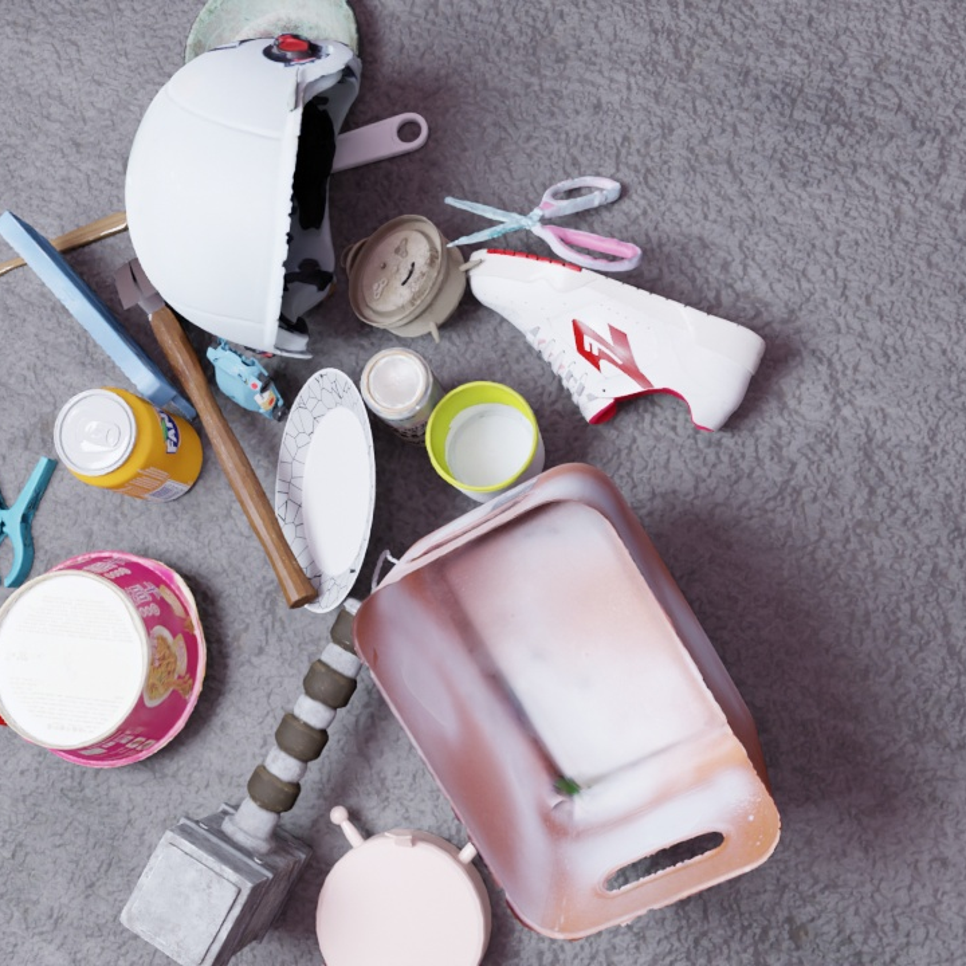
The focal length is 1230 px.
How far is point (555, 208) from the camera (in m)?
0.956
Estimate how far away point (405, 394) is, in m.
0.929
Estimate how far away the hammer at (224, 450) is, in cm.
98.9
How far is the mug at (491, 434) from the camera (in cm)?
95.3
